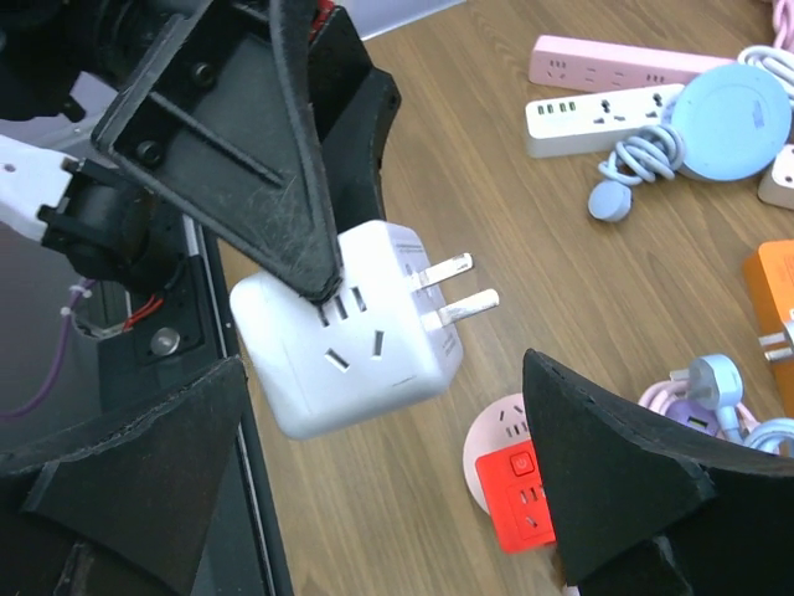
Q: State whether the white power strip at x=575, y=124 appears to the right or left of the fingertips in the image.
A: right
Q: Which horizontal direction, as seen in the wrist camera image, should the round pink socket be moved so it's aligned with the gripper?
A: left
Q: Would a robot that picked up the red cube adapter at x=509, y=472 and carried it to the white cube plug adapter at x=338, y=365 need to move it farther from the camera or closer to the camera?
A: closer
Q: Gripper needs clearance from the white cube plug adapter at x=338, y=365. Right or left?
A: right
Q: Which way along the image's horizontal axis does the white cube plug adapter at x=338, y=365 need to go to meet the red cube adapter at x=509, y=472? Reply with left or right.
A: right
